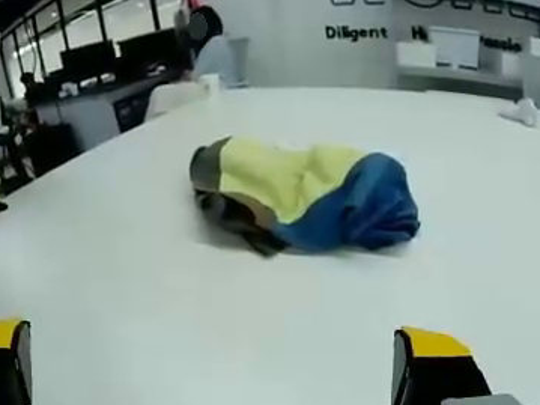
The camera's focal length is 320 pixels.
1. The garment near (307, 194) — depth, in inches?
15.0 inches
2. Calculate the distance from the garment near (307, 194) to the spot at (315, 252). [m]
0.079 meters
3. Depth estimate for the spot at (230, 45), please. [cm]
220.2 centimeters
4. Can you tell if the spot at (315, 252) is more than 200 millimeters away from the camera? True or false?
True
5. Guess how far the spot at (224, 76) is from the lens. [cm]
217.3 centimeters
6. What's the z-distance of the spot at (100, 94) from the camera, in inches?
80.4 inches
